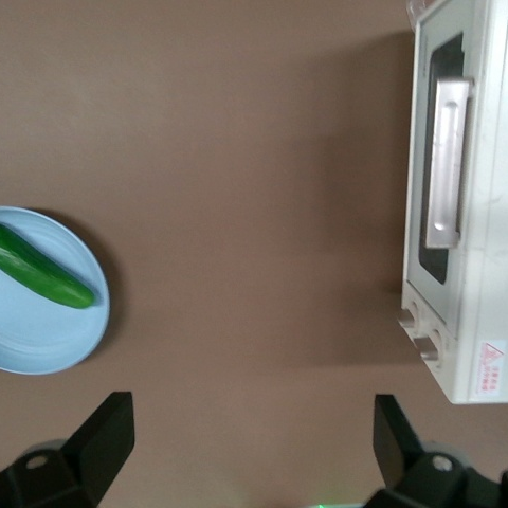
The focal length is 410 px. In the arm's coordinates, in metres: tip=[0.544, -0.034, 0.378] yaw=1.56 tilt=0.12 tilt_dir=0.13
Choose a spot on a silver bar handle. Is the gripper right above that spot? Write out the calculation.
Silver bar handle: pixel (449, 163)
Where the gripper would land: (275, 224)
Offset right in the image ≈ 0.142 m
Offset up in the image ≈ 0.078 m
Image right, in the arm's axes = (cos(yaw), sin(yaw)) = (cos(1.56), sin(1.56)) = (0.011, 1.000)
Image up, in the arm's axes = (-sin(yaw), cos(yaw)) = (-1.000, 0.011)
Move = offset right * image right + offset up * image up = 0.142 * (0.011, 1.000) + 0.078 * (-1.000, 0.011) = (-0.076, 0.143) m
Target = tip + move = (0.544, -0.034) + (-0.076, 0.143) = (0.468, 0.109) m
Distance to move = sqrt((-0.076)^2 + 0.143^2) = 0.162 m
Lined up (within 0.02 m)? 0.162 >= 0.02, so no
